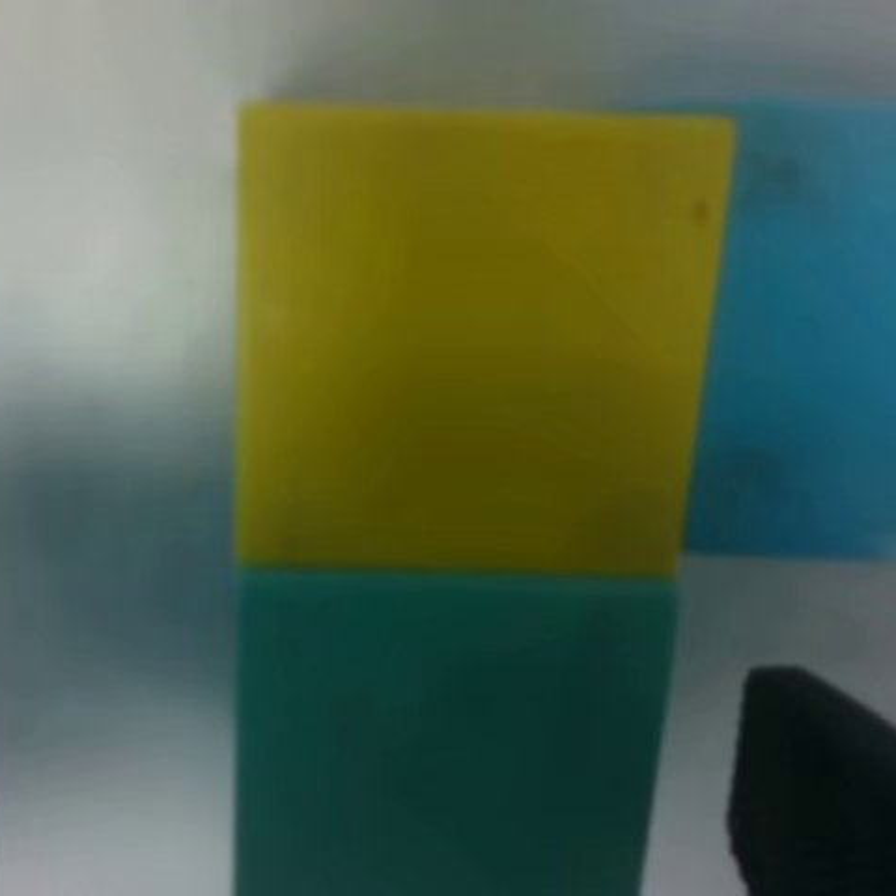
[INFO] left/right shift for the scattered blocks at <462, 503>: Right: 1 cm.
[INFO] the scattered blocks at <462, 503> up/down from approach axis (gripper frame): Up: 3 cm.
[INFO] lateral correction for the teal cube at <452, 740>: Right.
